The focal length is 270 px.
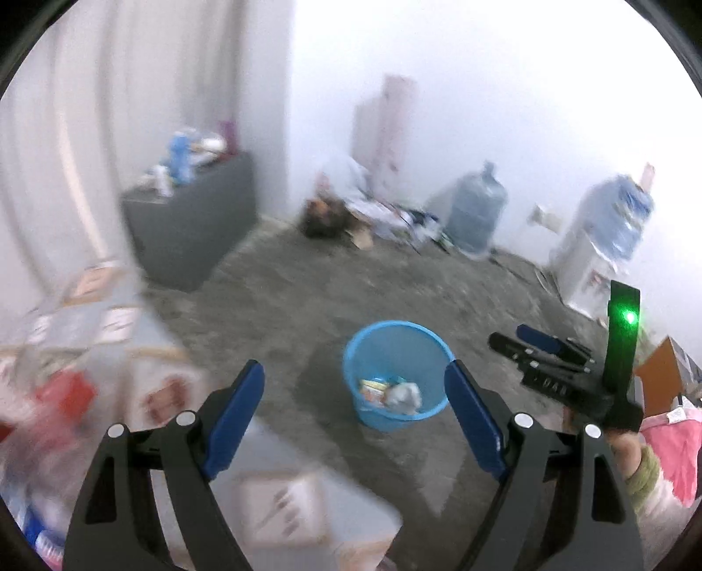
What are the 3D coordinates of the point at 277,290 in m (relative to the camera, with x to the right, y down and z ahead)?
(-0.272, -0.023, 0.977)

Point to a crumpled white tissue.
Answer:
(403,395)

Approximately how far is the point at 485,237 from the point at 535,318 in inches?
19.06

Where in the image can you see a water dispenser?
(601, 246)

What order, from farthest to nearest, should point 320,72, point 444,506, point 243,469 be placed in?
point 320,72 > point 444,506 > point 243,469

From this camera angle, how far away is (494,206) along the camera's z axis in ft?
3.668

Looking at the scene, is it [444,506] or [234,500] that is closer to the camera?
[234,500]

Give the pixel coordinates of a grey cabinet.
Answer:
[192, 229]

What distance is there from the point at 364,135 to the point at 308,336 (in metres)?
1.189

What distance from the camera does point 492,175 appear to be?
3.842 feet

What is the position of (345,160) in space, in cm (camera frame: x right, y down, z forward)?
(-2.9, -73.3, 133.3)

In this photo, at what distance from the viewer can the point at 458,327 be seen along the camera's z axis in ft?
3.069

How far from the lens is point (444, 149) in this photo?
3.955 feet

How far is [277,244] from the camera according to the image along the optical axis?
1187 millimetres

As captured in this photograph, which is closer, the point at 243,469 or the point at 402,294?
the point at 243,469

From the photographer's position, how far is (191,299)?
2.932 feet

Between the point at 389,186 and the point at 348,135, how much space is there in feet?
1.339

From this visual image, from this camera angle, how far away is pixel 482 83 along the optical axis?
898 millimetres

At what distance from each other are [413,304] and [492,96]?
1.117 metres

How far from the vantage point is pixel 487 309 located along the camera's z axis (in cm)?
101.8

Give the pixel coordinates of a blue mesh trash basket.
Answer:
[433,346]
